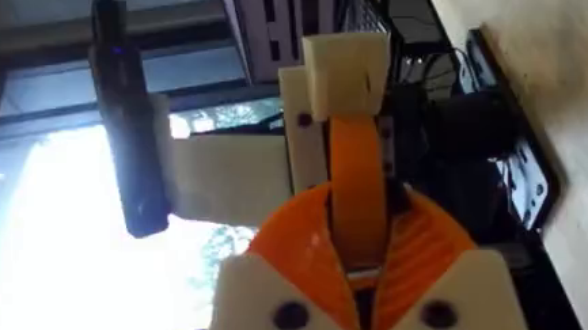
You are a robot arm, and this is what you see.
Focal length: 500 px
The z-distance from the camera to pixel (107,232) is 3.17 meters.
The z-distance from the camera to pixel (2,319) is 2.86 meters.
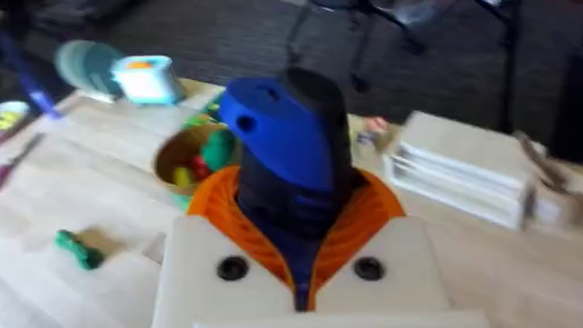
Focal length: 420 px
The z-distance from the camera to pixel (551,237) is 0.55 meters.
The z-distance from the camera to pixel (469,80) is 1.93 meters.
